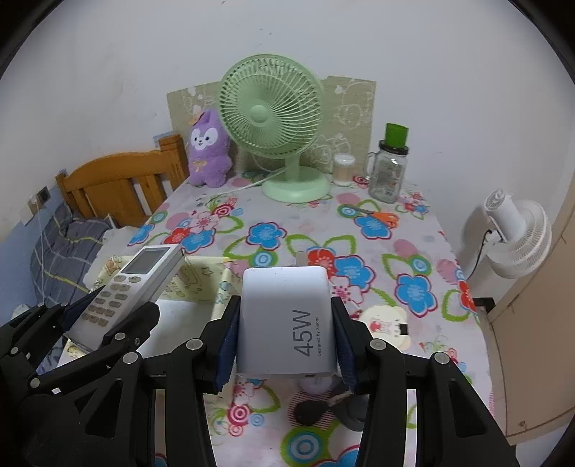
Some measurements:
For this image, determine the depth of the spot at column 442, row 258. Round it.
Roughly 14 inches
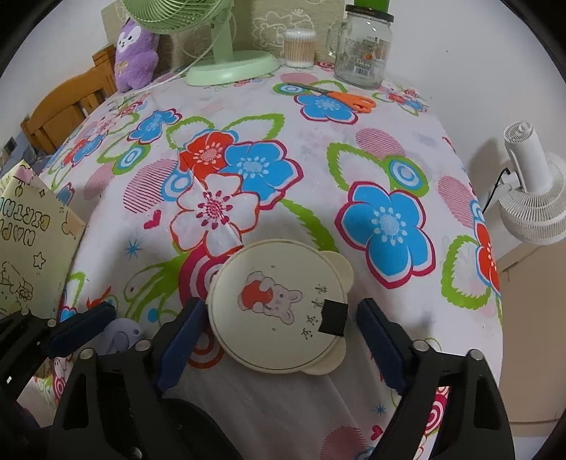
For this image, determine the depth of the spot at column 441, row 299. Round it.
Roughly 5 inches
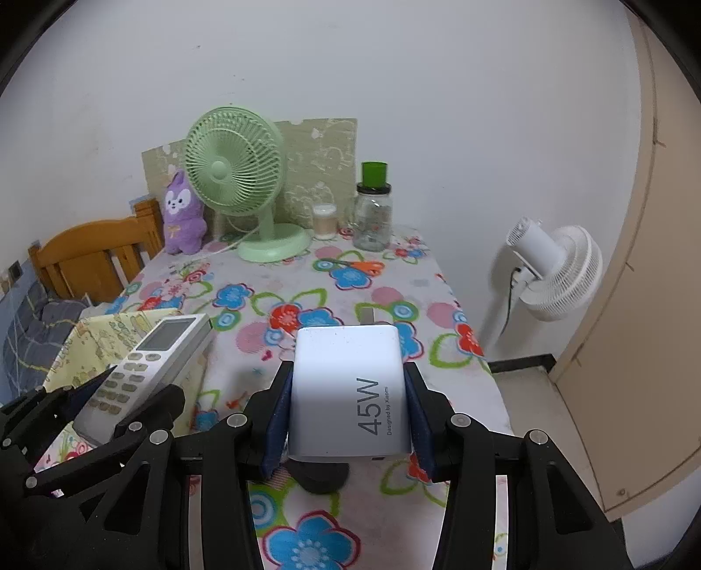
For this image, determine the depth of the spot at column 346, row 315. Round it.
Roughly 16 inches
